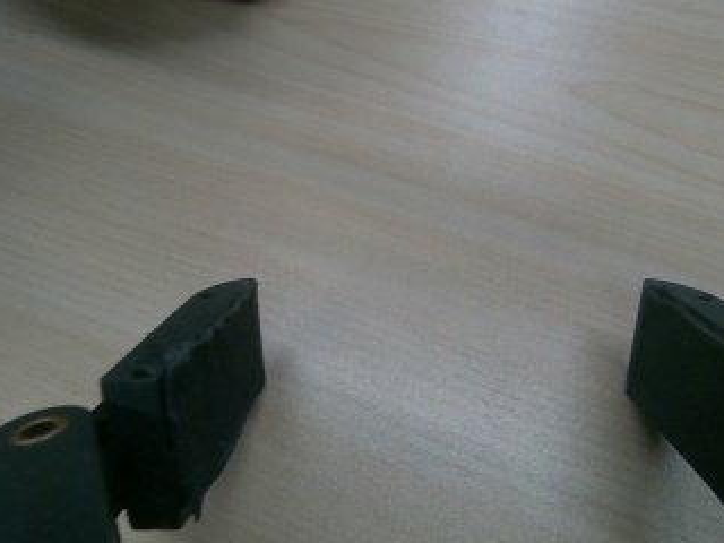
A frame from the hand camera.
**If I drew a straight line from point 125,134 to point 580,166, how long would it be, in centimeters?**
Measured in 3D, the distance from point 125,134 to point 580,166 is 12.6 cm.

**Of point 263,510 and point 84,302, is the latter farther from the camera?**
yes

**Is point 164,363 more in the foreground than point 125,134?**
yes

